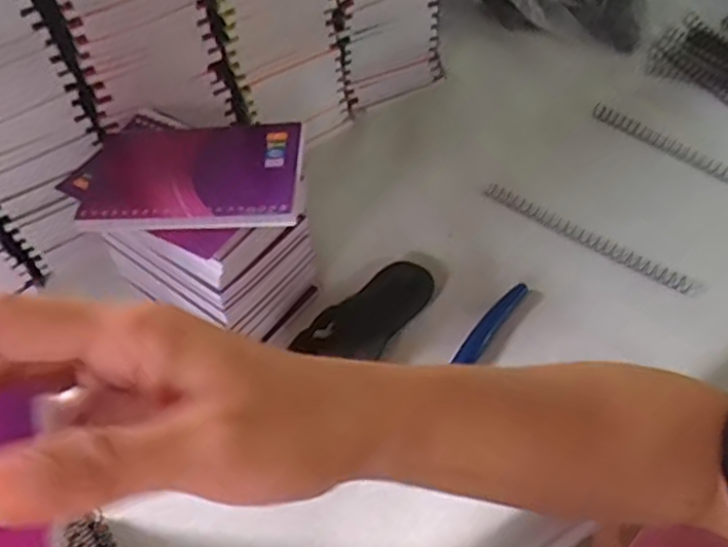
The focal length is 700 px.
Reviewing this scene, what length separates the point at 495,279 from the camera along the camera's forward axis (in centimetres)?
51.6

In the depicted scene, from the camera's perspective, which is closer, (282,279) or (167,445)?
(167,445)

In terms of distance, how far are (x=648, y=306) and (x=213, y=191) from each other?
30.5cm

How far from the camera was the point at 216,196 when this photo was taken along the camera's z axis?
419 mm

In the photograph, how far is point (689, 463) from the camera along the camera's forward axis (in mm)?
294

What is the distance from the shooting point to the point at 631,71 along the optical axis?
0.610 m

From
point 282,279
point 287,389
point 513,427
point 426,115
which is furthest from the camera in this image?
point 426,115

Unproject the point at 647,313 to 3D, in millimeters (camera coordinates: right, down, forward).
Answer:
(197, 28, 488)

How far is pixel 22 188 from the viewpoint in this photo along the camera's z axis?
486 mm

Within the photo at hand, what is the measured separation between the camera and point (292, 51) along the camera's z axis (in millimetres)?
537

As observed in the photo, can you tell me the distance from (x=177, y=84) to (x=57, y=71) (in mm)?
79

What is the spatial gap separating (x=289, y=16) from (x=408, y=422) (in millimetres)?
382

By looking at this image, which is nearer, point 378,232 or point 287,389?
point 287,389

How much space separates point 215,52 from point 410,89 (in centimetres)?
21.5

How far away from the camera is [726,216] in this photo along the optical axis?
54.8cm

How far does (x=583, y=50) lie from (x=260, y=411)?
53.3 cm

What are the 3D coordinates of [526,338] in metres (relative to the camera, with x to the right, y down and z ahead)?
(0.114, 0.046, 0.491)

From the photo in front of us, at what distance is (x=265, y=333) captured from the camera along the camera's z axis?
507 millimetres

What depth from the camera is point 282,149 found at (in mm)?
442

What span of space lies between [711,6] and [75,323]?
68.4 centimetres

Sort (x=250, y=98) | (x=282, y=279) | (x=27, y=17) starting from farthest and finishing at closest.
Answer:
(x=250, y=98)
(x=282, y=279)
(x=27, y=17)

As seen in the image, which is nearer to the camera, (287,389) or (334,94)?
(287,389)

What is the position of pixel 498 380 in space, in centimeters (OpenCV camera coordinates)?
(5.0, 4.0, 26.3)
